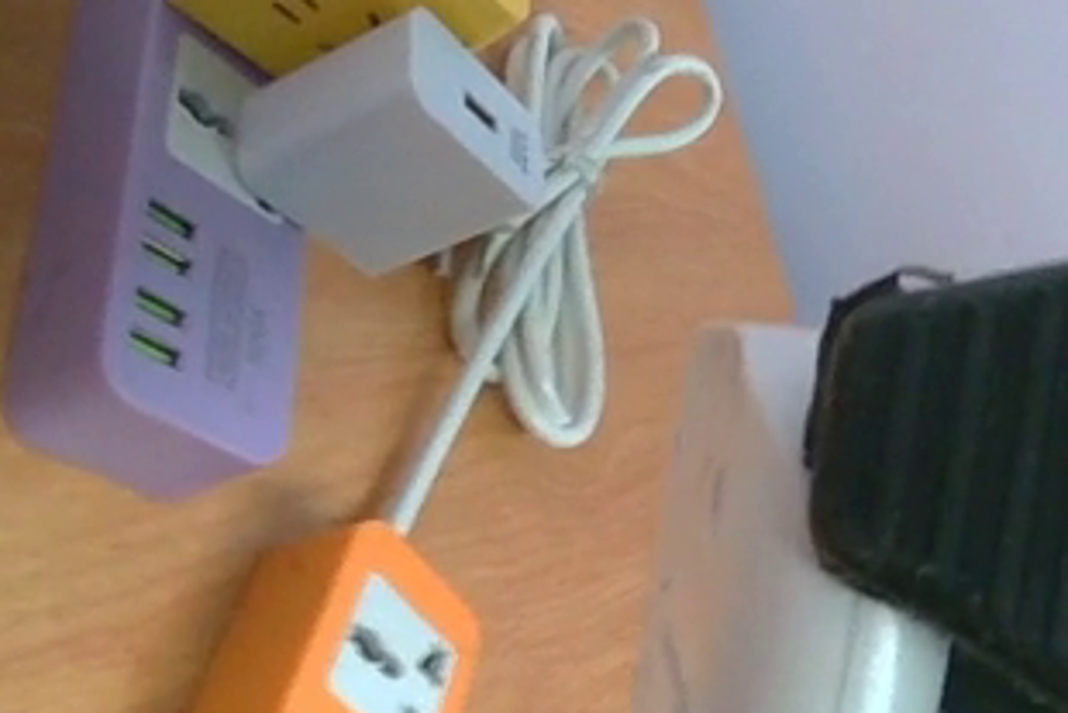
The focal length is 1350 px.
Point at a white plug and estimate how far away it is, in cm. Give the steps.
Position in the image: (394, 149)
Edges: (281, 212), (508, 90)
Size in pixels = √((508 - 281)² + (212 - 90)²) = 258 px
Actual size ≈ 6.0 cm
Depth = focal length · actual size / size in pixels = 1350 · 6.0 / 258 = 31.4 cm
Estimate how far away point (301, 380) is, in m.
0.348
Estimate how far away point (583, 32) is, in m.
0.545
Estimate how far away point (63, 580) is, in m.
0.271
